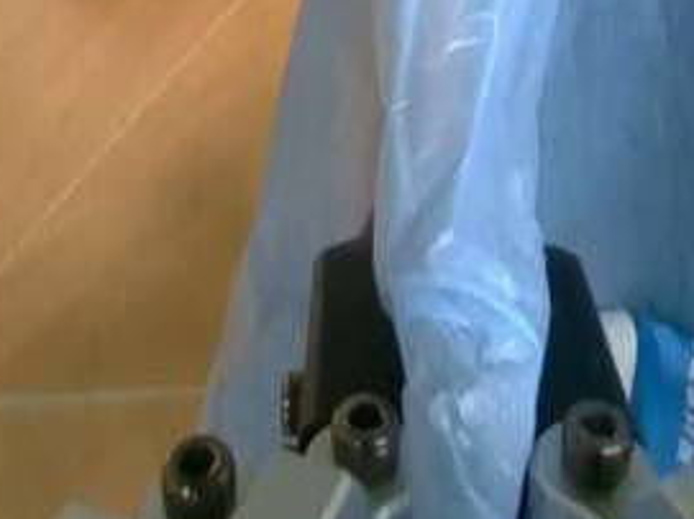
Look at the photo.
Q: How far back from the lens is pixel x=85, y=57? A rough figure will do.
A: It's roughly 52 centimeters from the lens.
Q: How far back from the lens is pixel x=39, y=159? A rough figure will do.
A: It's roughly 50 centimeters from the lens.
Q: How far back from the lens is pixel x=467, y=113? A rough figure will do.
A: It's roughly 10 centimeters from the lens.
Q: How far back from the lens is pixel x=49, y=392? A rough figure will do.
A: It's roughly 46 centimeters from the lens.
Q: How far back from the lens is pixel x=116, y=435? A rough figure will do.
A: It's roughly 45 centimeters from the lens.
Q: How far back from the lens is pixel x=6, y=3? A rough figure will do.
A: It's roughly 53 centimeters from the lens.
